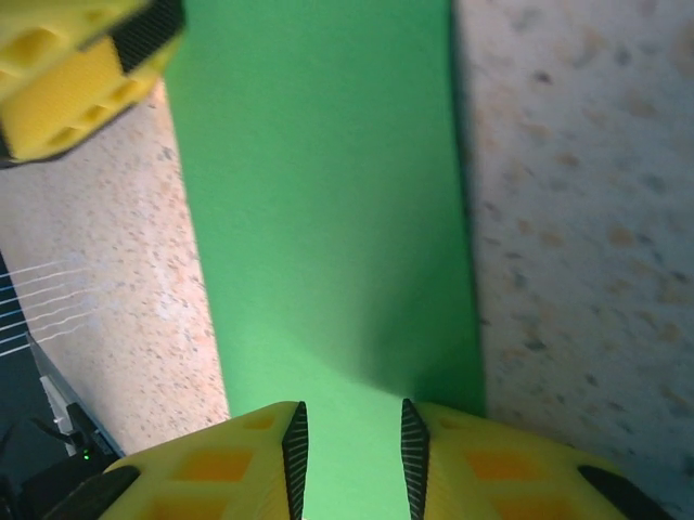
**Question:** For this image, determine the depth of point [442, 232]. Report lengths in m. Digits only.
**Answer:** 0.078

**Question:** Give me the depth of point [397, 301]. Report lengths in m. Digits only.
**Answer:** 0.092

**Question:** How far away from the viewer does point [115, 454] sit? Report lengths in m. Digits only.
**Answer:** 0.388

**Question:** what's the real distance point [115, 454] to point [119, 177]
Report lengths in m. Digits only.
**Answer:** 0.319

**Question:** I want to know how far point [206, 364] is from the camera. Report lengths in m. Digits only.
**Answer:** 0.176

